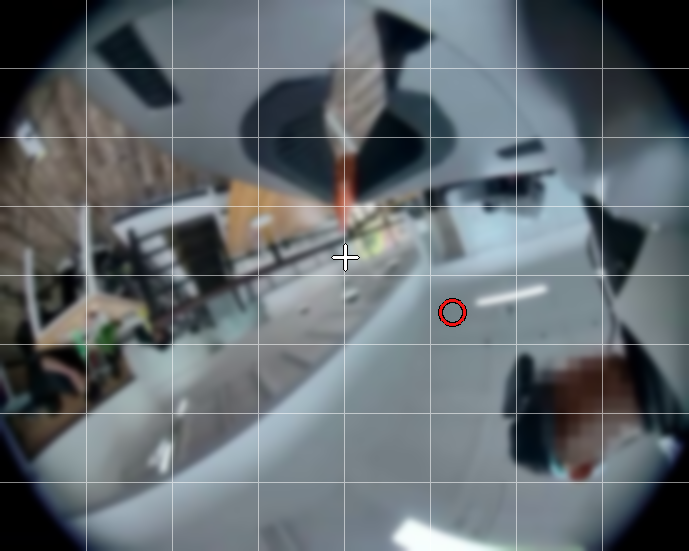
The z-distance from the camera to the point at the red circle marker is 3.28 m.
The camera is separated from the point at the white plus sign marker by 8.34 m.
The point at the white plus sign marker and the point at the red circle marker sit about 5.91 m from each other.
